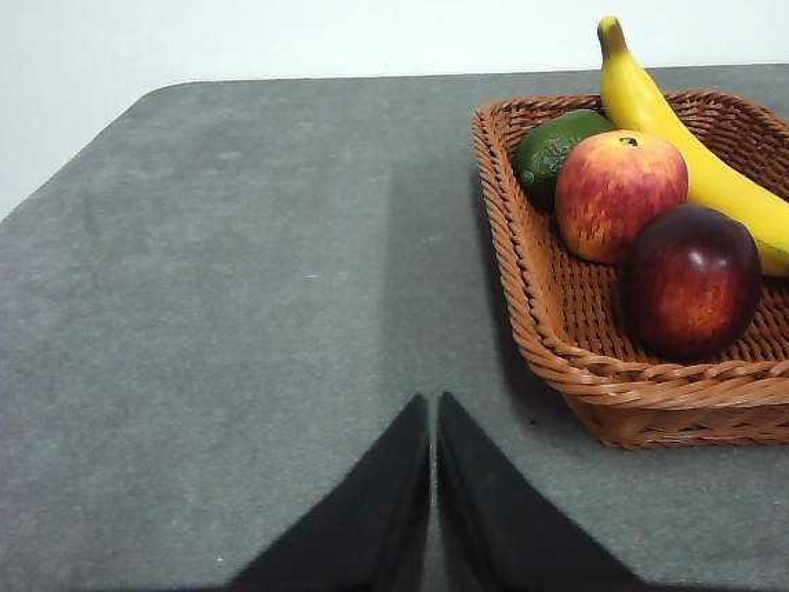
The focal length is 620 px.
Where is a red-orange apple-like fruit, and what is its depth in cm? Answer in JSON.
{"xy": [617, 193], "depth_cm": 32.3}
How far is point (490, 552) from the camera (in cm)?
7.2
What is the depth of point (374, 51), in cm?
69.6
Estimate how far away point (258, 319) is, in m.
0.340
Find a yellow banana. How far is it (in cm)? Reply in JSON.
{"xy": [700, 164], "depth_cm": 36.7}
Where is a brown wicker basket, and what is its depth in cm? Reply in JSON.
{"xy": [631, 387], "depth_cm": 21.2}
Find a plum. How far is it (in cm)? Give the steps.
Location: (688, 282)
Edges: (654, 352), (726, 217)
Size in pixels = √((726 - 654)² + (352 - 217)²) = 153 px
Real size ≈ 6.8 cm
Distance = focal length · real size / size in pixels = 620 · 6.8 / 153 = 27.6 cm
